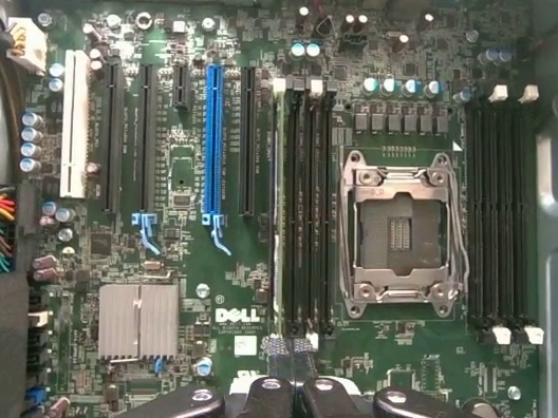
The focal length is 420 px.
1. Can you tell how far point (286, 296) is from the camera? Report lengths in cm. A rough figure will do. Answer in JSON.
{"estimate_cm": 25}
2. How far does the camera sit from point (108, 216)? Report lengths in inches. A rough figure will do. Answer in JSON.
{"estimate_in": 10}
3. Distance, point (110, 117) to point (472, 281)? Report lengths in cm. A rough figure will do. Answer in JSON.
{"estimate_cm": 24}
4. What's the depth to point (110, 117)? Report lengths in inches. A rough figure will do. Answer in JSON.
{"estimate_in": 10}
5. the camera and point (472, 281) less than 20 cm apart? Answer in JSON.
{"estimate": false}
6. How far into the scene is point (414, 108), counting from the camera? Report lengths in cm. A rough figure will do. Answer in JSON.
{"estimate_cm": 27}
